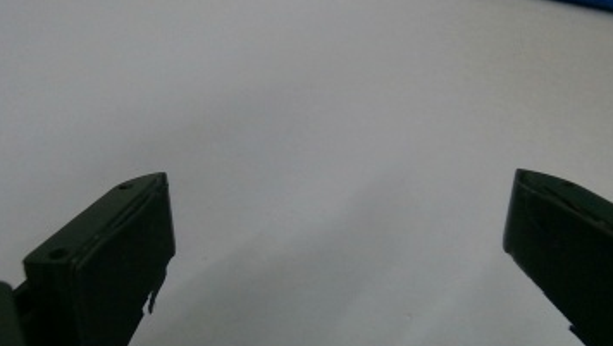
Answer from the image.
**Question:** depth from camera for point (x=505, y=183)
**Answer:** 16.5 cm or so.

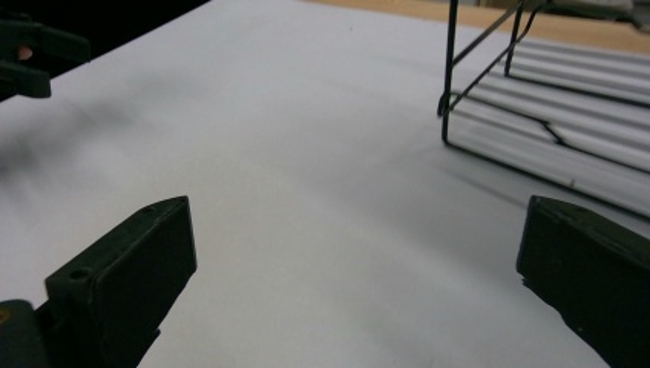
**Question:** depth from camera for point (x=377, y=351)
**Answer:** 16.8 cm or so.

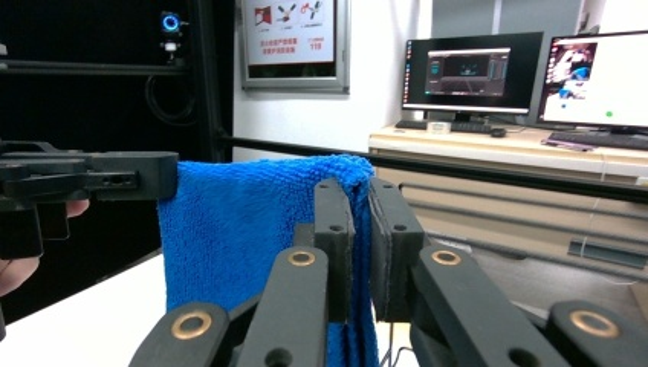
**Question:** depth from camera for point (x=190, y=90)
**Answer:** 160.4 cm or so.

